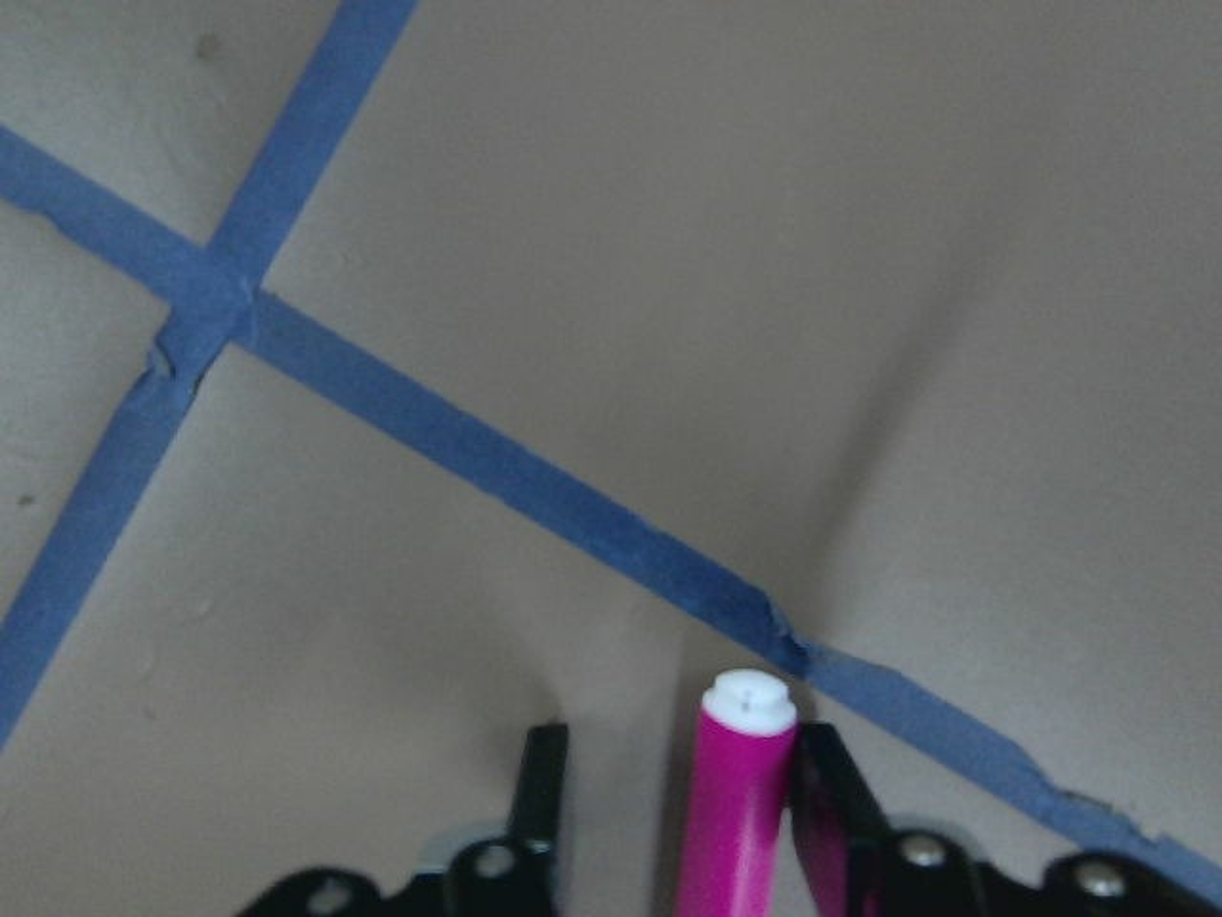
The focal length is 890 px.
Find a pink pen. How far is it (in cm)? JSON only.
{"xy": [749, 717], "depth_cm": 14.0}
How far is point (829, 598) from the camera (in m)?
0.150
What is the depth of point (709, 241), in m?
0.142
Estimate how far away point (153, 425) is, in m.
0.144
